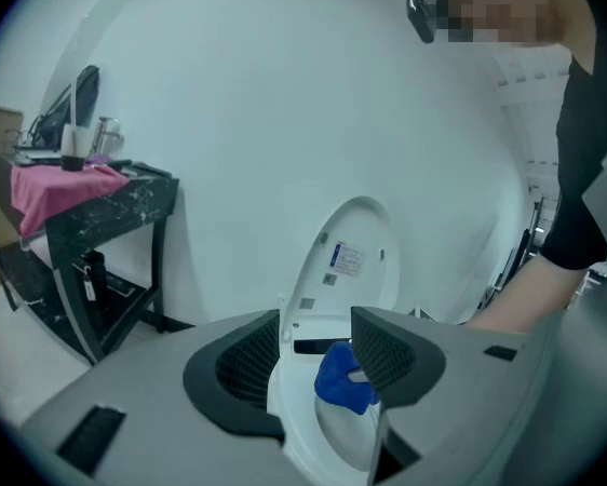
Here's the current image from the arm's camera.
**I want to know how far the surface at (x=376, y=335) is from the surface at (x=229, y=241).**
about 71.5 centimeters

**How far from the camera would you say the surface at (x=355, y=136) is?**
about 59.7 centimeters

**distance from the surface at (x=339, y=285) to the surface at (x=355, y=136)?**
about 62.6 centimeters

**The surface at (x=229, y=241) — depth?**
about 69.4 centimeters

